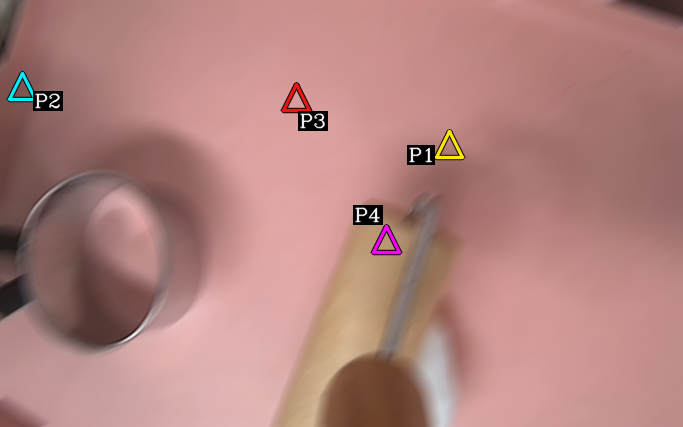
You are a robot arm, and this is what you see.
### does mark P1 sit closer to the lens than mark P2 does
yes

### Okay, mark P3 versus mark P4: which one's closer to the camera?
mark P4

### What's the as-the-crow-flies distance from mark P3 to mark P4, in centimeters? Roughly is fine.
9

